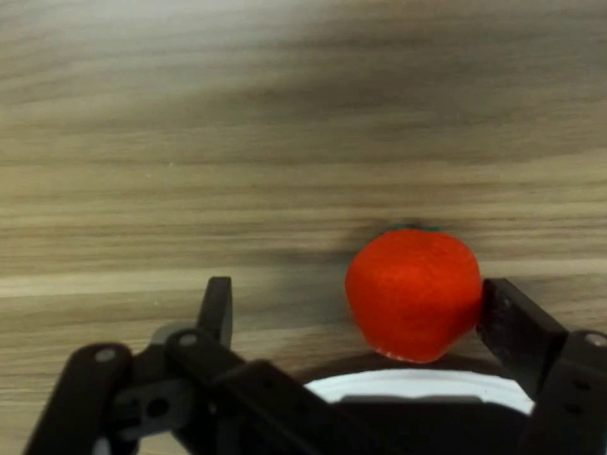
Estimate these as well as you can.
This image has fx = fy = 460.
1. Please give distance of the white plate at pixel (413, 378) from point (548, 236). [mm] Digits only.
74
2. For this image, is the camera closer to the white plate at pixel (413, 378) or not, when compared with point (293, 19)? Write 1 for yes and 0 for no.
0
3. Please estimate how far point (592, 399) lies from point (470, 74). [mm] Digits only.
106
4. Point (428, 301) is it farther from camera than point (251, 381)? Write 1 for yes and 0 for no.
1
